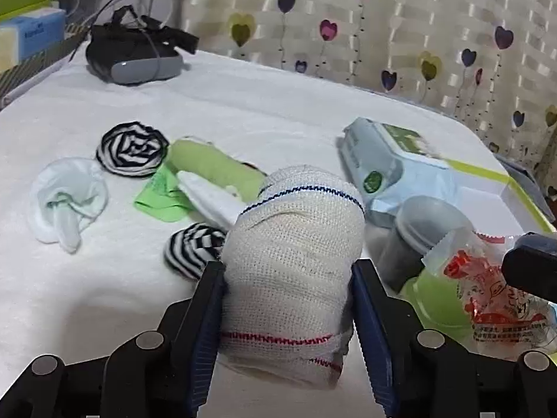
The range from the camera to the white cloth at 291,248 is 0.108 m.
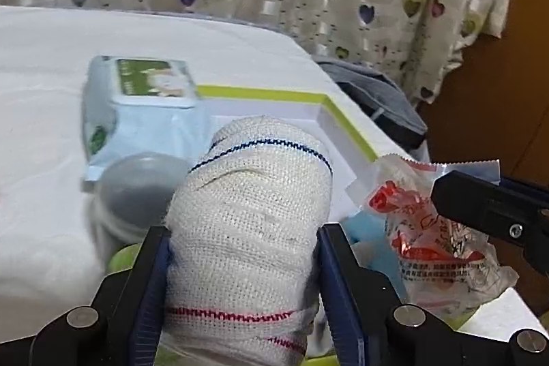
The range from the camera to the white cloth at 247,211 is 0.107 m.
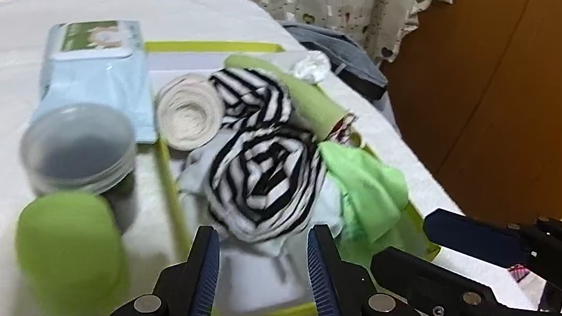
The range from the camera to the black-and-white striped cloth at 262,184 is 0.175 m.
